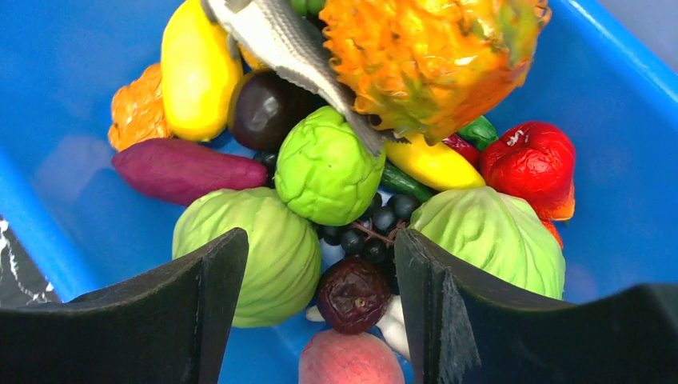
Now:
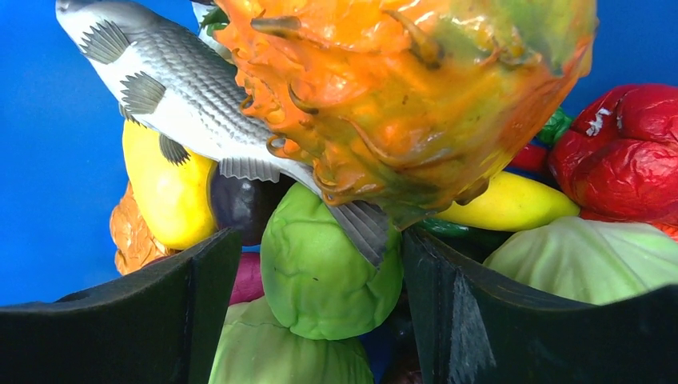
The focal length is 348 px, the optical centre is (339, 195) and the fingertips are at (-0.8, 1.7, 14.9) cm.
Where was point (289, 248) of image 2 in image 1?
[317, 141]
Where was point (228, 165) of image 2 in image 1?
[283, 70]
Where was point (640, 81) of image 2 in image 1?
[543, 121]
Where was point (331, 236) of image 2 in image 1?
[349, 142]
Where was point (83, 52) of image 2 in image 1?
out of view
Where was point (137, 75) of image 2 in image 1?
out of view
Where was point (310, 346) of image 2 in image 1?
[296, 221]
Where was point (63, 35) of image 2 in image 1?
out of view
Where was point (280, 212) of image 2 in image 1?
[311, 119]
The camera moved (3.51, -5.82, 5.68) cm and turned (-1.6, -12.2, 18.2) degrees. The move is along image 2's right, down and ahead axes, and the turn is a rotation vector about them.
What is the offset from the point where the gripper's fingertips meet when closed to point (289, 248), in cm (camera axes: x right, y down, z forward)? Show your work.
Match in image 1: (317, 141)
Lens distortion: small
With the camera's turn undone = (317, 141) rotated by (1.6, 12.2, -18.2) degrees = (373, 129)
Shift in y = 129 − 248 = -119 px
Pixels from centre = 129 − 195 = -66 px
Depth = (focal length × move down − pixels from centre × move ahead) ÷ shift = (348 × (-5.82) − (-66) × 5.68) ÷ (-119) = (-2025.36 − (-374.88)) ÷ (-119) = -1650.48 ÷ (-119) = 13.9 cm
Right of the camera = (x − centre x) × depth ÷ focal length = (289 − 339) × 13.9 ÷ 348 = -2.0 cm
Down from the camera = (y − centre y) × depth ÷ focal length = (248 − 195) × 13.9 ÷ 348 = 2.1 cm
From the fingertips = (right, down, depth) − fingertips = (-2.0, 2.1, 13.9) − (-0.8, 1.7, 14.9) = (-1.2, 0.4, -1.0) cm
Between the fingers? yes
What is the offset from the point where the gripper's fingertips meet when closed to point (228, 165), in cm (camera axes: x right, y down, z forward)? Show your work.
Match in image 1: (283, 70)
Lens distortion: small
With the camera's turn undone = (283, 70) rotated by (1.6, 12.2, -18.2) degrees = (319, 74)
Shift in x = 319 − 228 = 91 px
Pixels from centre = 319 − 339 = -20 px
Depth = (focal length × move right − pixels from centre × move ahead) ÷ shift = (348 × 3.51 − (-20) × 5.68) ÷ 91 = (1221.48 − (-113.6)) ÷ 91 = 1335.08 ÷ 91 = 14.7 cm
Right of the camera = (x − centre x) × depth ÷ focal length = (228 − 339) × 14.7 ÷ 348 = -4.7 cm
Down from the camera = (y − centre y) × depth ÷ focal length = (165 − 195) × 14.7 ÷ 348 = -1.3 cm
From the fingertips = (right, down, depth) − fingertips = (-4.7, -1.3, 14.7) − (-0.8, 1.7, 14.9) = (-3.9, -3.0, -0.2) cm
Between the fingers? no
